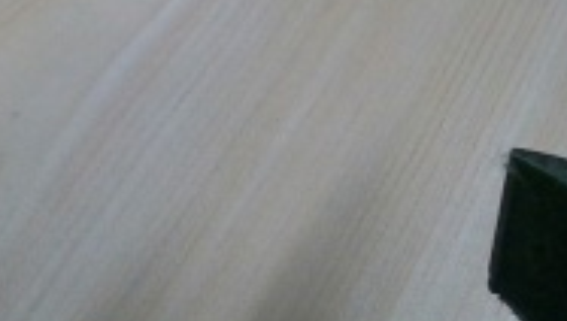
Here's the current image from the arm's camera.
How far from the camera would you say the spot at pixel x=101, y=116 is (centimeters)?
I'd estimate 14.9 cm.
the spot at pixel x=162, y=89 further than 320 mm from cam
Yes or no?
no
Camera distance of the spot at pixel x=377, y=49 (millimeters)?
Depth: 170 mm.
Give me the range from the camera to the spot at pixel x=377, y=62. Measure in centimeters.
Somewhere near 16.9 cm.
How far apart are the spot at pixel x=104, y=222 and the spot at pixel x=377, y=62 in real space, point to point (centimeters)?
I get 7.8 cm.
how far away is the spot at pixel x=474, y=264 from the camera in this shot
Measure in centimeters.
The camera is 14.9 cm from the spot at pixel x=474, y=264.
